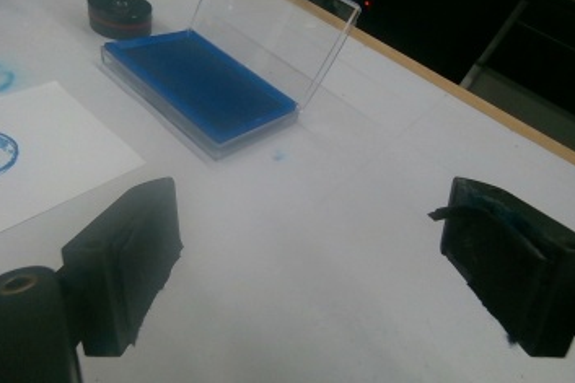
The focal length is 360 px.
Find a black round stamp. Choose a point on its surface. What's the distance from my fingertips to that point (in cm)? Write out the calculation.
Where the fingertips would meet: pixel (310, 207), depth ≈ 11.2 cm
Black round stamp: pixel (118, 13), depth ≈ 29.4 cm
Ahead = object depth − fingertip depth = 29.4 − 11.2 = 18.2 cm
Right of the fingertips ≈ -14.6 cm
Down from the fingertips ≈ -15.1 cm
Total distance = √(ahead² + right² + down²) = √(18.2² + (-14.6)² + (-15.1)²) = 27.8 cm
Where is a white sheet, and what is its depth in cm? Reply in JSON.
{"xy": [18, 167], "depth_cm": 19.1}
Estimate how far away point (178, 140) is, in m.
0.239
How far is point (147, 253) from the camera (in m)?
0.077
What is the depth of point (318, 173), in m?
0.253
